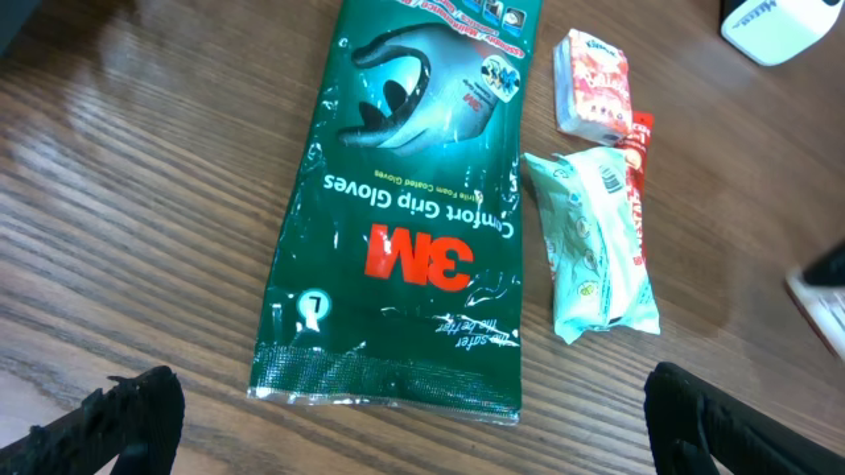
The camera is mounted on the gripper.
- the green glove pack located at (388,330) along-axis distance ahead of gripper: 10 cm
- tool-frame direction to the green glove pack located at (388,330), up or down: down
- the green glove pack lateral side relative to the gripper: left
